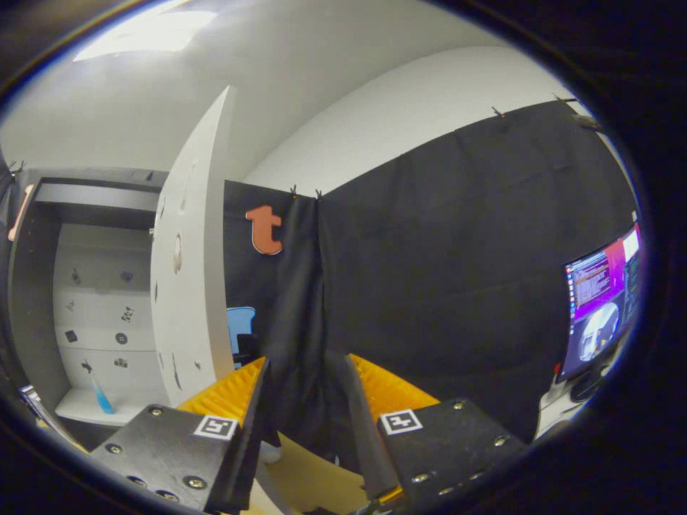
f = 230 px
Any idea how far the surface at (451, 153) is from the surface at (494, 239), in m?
0.405 meters
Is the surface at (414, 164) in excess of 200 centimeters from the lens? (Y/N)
N
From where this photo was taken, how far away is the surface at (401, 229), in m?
0.912 meters
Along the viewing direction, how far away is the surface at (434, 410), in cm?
6.9 centimeters
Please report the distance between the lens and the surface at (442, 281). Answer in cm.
77.3 centimeters
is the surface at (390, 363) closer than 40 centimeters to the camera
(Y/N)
N
